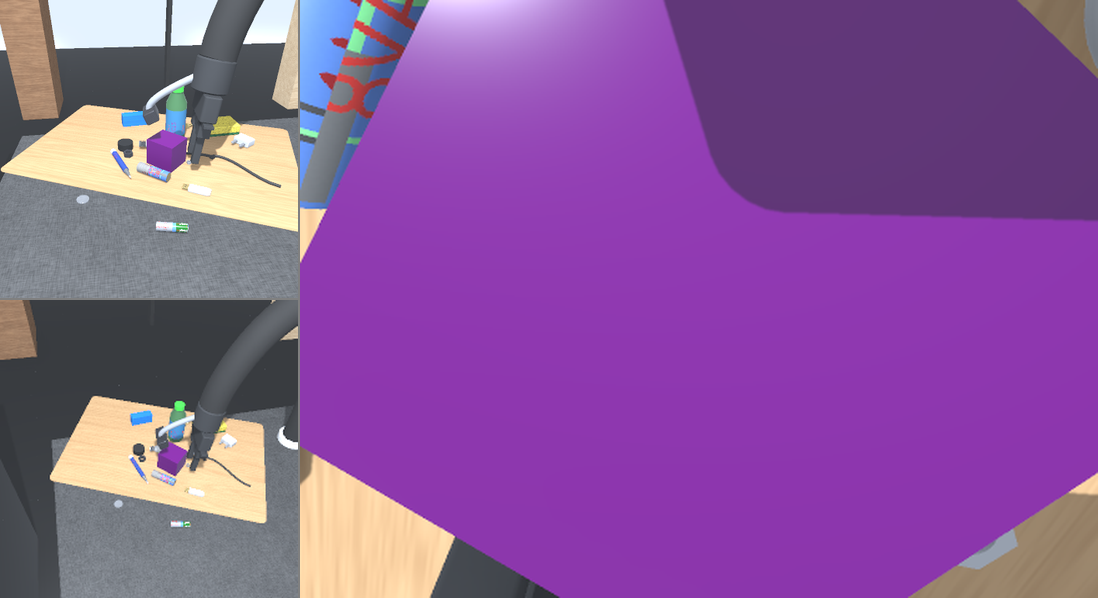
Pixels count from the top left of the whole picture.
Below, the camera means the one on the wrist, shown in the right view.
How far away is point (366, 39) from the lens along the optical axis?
83 mm

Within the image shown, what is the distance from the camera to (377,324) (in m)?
0.052

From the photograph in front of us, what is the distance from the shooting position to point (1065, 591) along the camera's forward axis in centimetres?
13.5

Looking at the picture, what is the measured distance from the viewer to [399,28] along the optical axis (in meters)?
0.085

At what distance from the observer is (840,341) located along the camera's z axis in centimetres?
4.7

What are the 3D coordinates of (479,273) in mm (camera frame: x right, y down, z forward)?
(-16, -2, 49)

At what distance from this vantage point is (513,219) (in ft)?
0.152

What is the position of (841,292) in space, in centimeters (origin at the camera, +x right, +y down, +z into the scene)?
(1.0, 0.0, 4.5)

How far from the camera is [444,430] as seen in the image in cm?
5.7

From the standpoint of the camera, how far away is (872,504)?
0.054m
